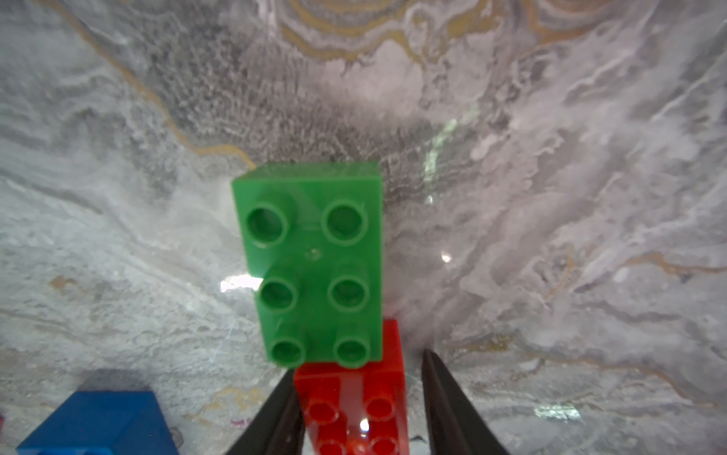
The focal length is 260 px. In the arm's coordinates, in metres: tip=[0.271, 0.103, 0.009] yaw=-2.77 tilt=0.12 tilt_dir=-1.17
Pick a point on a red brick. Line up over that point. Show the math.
Red brick: at (354, 409)
Spot straight below the gripper: (365, 368)
Offset right in the image ≈ -0.003 m
Offset up in the image ≈ 0.006 m (as if seen from straight overhead; perspective puts the point's pixel below the landing spot)
Image right, in the arm's axes = (cos(yaw), sin(yaw)) = (cos(-2.77), sin(-2.77)) = (-0.932, -0.363)
Image up, in the arm's axes = (-sin(yaw), cos(yaw)) = (0.363, -0.932)
Move = offset right · image right + offset up · image up = -0.003 · (-0.932, -0.363) + 0.006 · (0.363, -0.932) = (0.005, -0.005) m
Goal = tip + move = (0.271, 0.103) + (0.005, -0.005) = (0.276, 0.098) m
Length of the move = √(0.005² + (-0.005)²) = 0.007 m
Already lined up (within 0.02 m)? 0.007 < 0.02, so yes
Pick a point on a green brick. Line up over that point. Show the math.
Green brick: at (310, 256)
Spot straight below the gripper: (365, 368)
Offset right in the image ≈ -0.013 m
Offset up in the image ≈ 0.053 m
Image right, in the arm's axes = (cos(yaw), sin(yaw)) = (cos(-2.77), sin(-2.77)) = (-0.932, -0.363)
Image up, in the arm's axes = (-sin(yaw), cos(yaw)) = (0.363, -0.932)
Move = offset right · image right + offset up · image up = -0.013 · (-0.932, -0.363) + 0.053 · (0.363, -0.932) = (0.031, -0.045) m
Goal = tip + move = (0.271, 0.103) + (0.031, -0.045) = (0.302, 0.058) m
Length of the move = √(0.031² + (-0.045)²) = 0.055 m
Already lined up (within 0.02 m)? 0.055 ≥ 0.02, so no
